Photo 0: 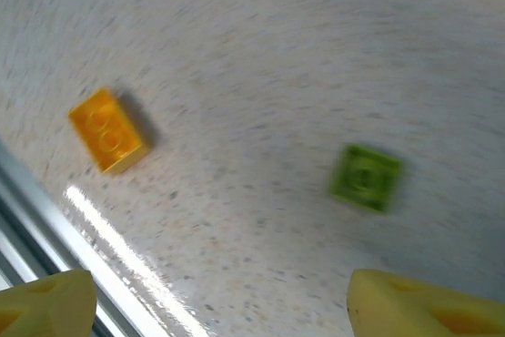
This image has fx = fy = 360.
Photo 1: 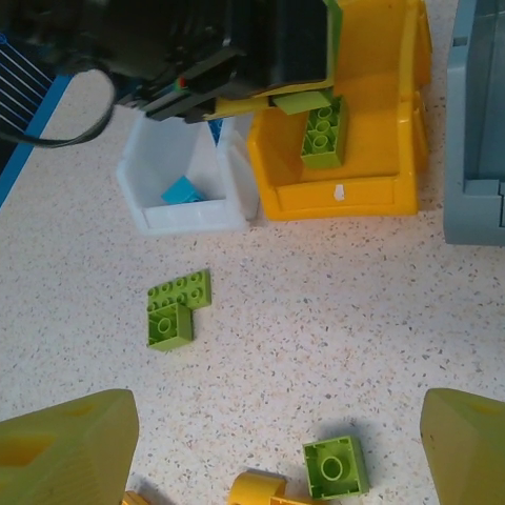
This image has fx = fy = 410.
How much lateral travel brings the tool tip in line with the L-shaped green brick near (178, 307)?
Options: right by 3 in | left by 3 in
left by 3 in

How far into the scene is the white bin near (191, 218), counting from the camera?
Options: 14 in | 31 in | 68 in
14 in

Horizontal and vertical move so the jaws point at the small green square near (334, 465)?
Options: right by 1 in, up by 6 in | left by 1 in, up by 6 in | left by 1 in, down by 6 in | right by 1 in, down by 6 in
right by 1 in, down by 6 in

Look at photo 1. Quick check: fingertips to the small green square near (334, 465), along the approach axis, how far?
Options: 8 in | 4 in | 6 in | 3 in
4 in

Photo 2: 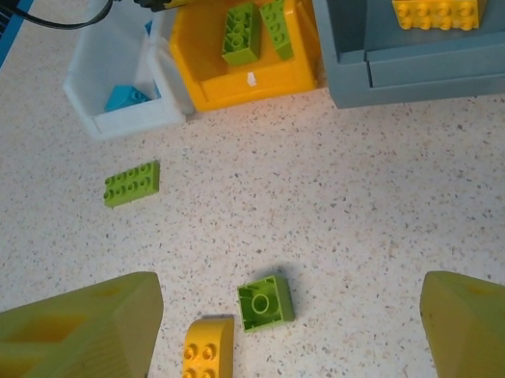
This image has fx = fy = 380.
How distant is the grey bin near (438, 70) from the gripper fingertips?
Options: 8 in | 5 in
8 in

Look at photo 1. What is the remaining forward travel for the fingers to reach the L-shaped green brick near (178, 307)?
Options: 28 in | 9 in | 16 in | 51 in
9 in

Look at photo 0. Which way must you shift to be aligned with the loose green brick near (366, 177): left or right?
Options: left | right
right

